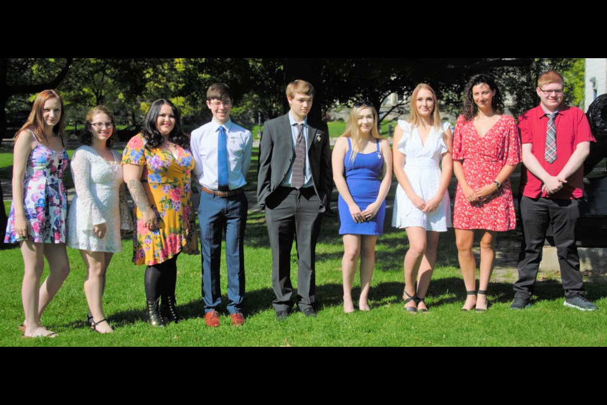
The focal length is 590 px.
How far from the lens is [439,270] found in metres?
7.71

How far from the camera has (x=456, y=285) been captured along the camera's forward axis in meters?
6.95

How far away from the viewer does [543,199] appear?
5840 mm

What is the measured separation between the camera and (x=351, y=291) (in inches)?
246

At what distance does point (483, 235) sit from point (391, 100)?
166ft

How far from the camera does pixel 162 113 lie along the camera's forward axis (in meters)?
5.30

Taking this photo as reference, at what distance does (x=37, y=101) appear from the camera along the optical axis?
16.5ft

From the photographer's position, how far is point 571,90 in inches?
1490

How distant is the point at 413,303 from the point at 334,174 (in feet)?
4.90

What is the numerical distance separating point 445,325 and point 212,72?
7593mm

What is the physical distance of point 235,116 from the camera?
4153cm

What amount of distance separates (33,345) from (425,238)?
3617 mm

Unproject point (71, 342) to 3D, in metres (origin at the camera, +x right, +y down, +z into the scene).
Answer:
(-1.97, 1.19, 5.05)

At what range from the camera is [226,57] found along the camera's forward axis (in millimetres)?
10695

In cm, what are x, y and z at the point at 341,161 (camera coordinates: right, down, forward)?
(37, -39, 568)

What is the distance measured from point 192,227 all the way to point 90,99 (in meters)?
29.0

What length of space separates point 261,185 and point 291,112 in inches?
29.5

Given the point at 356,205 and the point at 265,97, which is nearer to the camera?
the point at 356,205

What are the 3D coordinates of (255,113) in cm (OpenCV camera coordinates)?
(-360, -661, 4419)

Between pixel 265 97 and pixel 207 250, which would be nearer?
pixel 207 250

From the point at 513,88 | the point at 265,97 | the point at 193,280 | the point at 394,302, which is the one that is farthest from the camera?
the point at 513,88

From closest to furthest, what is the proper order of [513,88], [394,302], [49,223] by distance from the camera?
1. [49,223]
2. [394,302]
3. [513,88]
